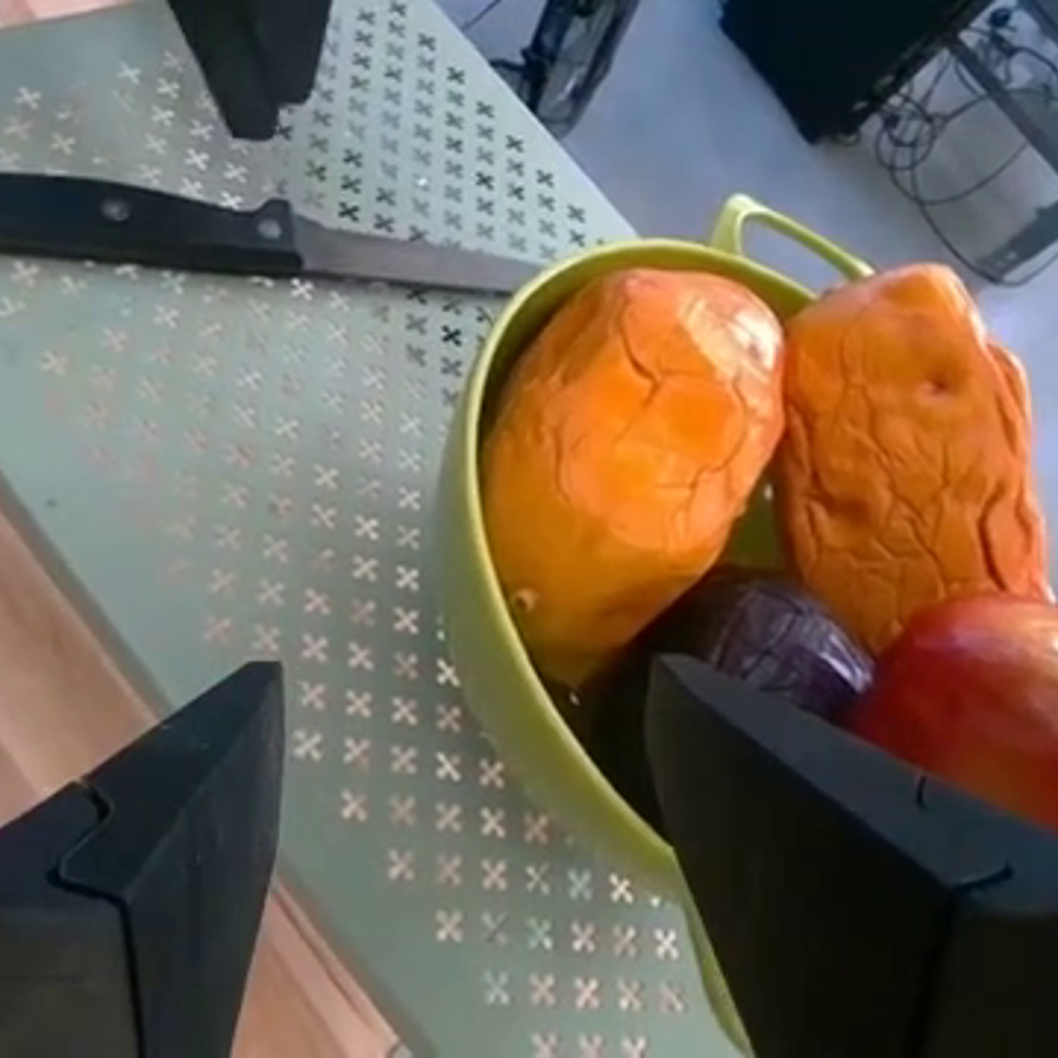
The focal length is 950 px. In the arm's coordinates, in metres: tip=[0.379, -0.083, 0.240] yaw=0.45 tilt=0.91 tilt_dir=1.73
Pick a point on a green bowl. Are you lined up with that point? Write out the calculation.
Green bowl: pixel (506, 695)
Where the gripper would land if lowered straight down: (166, 922)
Gap right in the picture ≈ 0.025 m
Gap up in the picture ≈ 0.017 m
Picture right, in the arm's axes = (cos(yaw), sin(yaw)) = (cos(0.45), sin(0.45)) = (0.900, 0.435)
Picture up, in the arm's axes = (-sin(yaw), cos(yaw)) = (-0.435, 0.900)
Move = gap right * picture right + gap up * picture up = 0.025 * (0.900, 0.435) + 0.017 * (-0.435, 0.900) = (0.015, 0.026) m
New position = tip + move = (0.379, -0.083) + (0.015, 0.026) = (0.394, -0.057) m
Length of the move = sqrt(0.015^2 + 0.026^2) = 0.030 m
Lined up (within 0.02 m)? 0.030 >= 0.02, so no
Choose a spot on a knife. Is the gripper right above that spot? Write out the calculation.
Knife: pixel (30, 216)
Where the gripper would land if lowered straight down: (166, 922)
Gap right in the picture ≈ -0.073 m
Gap up in the picture ≈ 0.139 m
Picture right, in the arm's axes = (cos(yaw), sin(yaw)) = (cos(0.45), sin(0.45)) = (0.900, 0.435)
Picture up, in the arm's axes = (-sin(yaw), cos(yaw)) = (-0.435, 0.900)
Move = gap right * picture right + gap up * picture up = -0.073 * (0.900, 0.435) + 0.139 * (-0.435, 0.900) = (-0.126, 0.093) m
New position = tip + move = (0.379, -0.083) + (-0.126, 0.093) = (0.253, 0.010) m
Length of the move = sqrt((-0.126)^2 + 0.093^2) = 0.157 m
Lined up (within 0.02 m)? 0.157 >= 0.02, so no
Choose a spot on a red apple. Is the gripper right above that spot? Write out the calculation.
Red apple: pixel (1030, 700)
Where the gripper would land if lowered straight down: (166, 922)
Gap right in the picture ≈ 0.086 m
Gap up in the picture ≈ 0.007 m
Picture right, in the arm's axes = (cos(yaw), sin(yaw)) = (cos(0.45), sin(0.45)) = (0.900, 0.435)
Picture up, in the arm's axes = (-sin(yaw), cos(yaw)) = (-0.435, 0.900)
Move = gap right * picture right + gap up * picture up = 0.086 * (0.900, 0.435) + 0.007 * (-0.435, 0.900) = (0.074, 0.044) m
New position = tip + move = (0.379, -0.083) + (0.074, 0.044) = (0.453, -0.039) m
Length of the move = sqrt(0.074^2 + 0.044^2) = 0.086 m
Lined up (within 0.02 m)? 0.086 >= 0.02, so no
